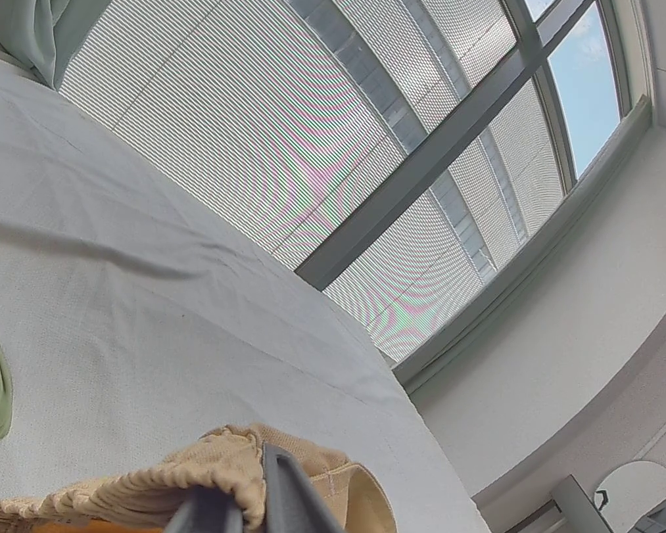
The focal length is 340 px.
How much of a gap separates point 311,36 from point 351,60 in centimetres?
19.1

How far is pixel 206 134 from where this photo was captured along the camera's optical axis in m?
1.085

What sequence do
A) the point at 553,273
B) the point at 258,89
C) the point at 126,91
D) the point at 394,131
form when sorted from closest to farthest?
the point at 126,91
the point at 258,89
the point at 394,131
the point at 553,273

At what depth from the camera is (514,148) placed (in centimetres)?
174.6

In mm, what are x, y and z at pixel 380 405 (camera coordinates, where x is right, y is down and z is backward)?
(150, 397, -965)

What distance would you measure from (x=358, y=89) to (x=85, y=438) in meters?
1.401

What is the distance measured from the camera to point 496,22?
1419 millimetres

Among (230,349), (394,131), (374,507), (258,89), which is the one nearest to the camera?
(374,507)

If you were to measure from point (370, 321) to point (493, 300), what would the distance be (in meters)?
0.801

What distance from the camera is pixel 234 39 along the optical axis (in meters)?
0.963

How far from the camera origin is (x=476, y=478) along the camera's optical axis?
1714mm

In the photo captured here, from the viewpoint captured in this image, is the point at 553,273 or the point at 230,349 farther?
the point at 553,273

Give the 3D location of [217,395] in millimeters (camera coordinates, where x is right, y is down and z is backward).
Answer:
(-140, 163, -394)

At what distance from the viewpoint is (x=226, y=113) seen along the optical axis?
42.68 inches

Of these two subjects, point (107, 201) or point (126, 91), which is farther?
point (126, 91)

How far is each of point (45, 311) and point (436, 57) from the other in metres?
1.648

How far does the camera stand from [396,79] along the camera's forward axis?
1.342 m

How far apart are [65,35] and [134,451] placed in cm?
104.8

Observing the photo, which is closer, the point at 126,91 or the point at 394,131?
the point at 126,91

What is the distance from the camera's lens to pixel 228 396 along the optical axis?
411 millimetres

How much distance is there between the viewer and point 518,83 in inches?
57.83

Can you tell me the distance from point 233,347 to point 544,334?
2.017 meters

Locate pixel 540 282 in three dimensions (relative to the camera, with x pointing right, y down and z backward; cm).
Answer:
(131.5, 9.2, -207.1)
